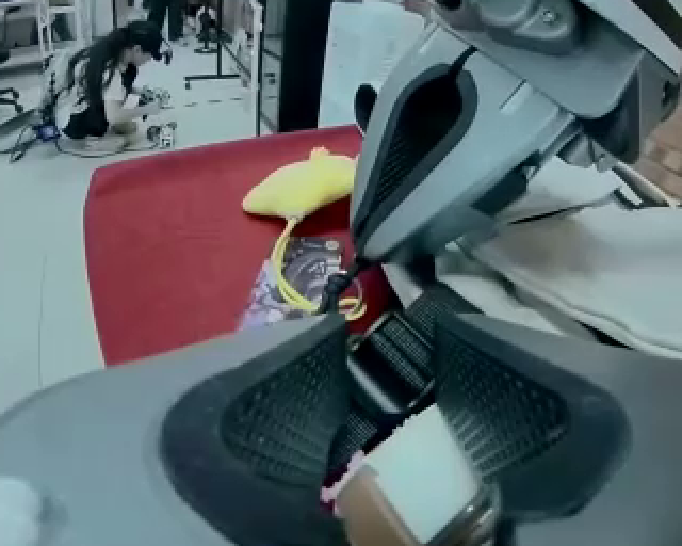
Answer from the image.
So how far away from us is pixel (278,225) in this picture?
(A) 400 millimeters
(B) 237 millimeters
(C) 141 millimeters
Answer:
(B)
Can you tell me which is farther away, pixel (111,267) or pixel (429,180)?
(A) pixel (429,180)
(B) pixel (111,267)
Answer:
(B)
Tell me the distance from the viewpoint to pixel (199,182).
(A) 255 millimeters
(B) 445 millimeters
Answer:
(A)
